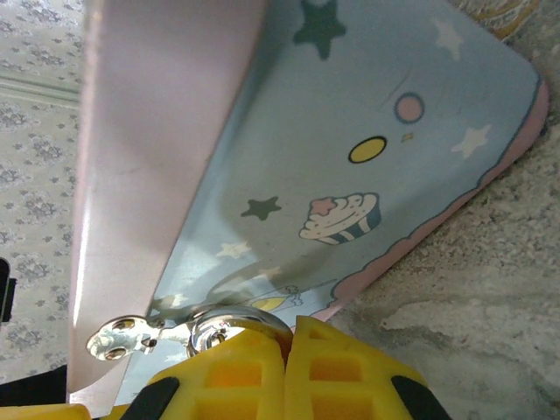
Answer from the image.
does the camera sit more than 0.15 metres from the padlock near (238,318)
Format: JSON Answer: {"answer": false}
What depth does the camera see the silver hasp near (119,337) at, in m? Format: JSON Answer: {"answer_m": 0.079}
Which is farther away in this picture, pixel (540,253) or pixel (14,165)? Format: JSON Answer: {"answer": "pixel (14,165)"}
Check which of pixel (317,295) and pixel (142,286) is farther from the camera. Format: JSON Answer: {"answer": "pixel (317,295)"}
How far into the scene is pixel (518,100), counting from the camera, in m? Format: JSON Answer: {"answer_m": 0.060}
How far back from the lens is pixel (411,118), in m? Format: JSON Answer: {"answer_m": 0.057}
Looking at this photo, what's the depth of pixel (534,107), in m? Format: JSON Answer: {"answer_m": 0.062}
